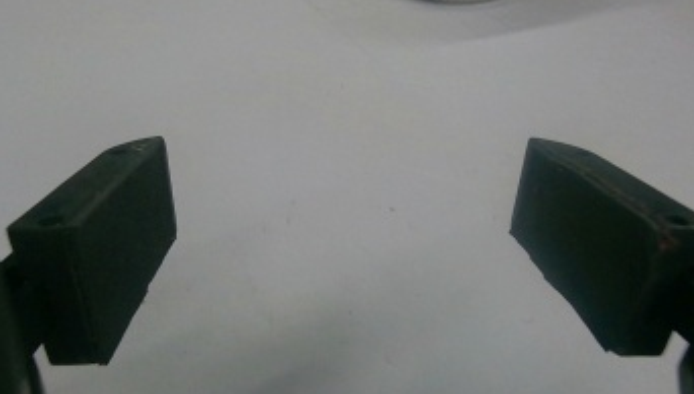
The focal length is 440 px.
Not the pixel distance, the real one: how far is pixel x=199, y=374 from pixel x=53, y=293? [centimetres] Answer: 6.5 cm
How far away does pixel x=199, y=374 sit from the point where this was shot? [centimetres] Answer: 12.1 cm
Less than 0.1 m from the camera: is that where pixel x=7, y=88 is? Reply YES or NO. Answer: NO
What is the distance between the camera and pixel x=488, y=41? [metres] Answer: 0.292 m
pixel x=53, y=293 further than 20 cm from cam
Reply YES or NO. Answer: NO
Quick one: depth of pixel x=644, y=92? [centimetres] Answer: 27.3 cm
